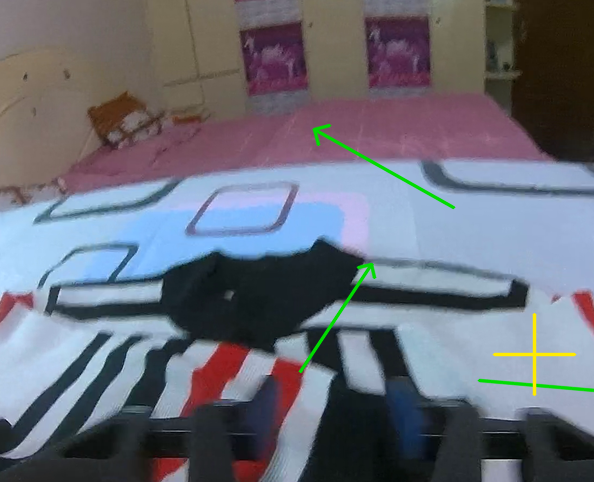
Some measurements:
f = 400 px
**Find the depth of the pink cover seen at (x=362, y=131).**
1.38 m

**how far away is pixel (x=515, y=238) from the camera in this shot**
0.31 m

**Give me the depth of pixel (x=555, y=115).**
2.58 m

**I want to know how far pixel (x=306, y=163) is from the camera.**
1.17 m

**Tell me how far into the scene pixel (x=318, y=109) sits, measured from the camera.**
1.77 m

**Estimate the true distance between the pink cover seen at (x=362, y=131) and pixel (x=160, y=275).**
1.18 m

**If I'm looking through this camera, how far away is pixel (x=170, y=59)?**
2.35 m

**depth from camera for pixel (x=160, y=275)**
0.33 m

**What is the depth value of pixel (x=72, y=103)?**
1.59 m

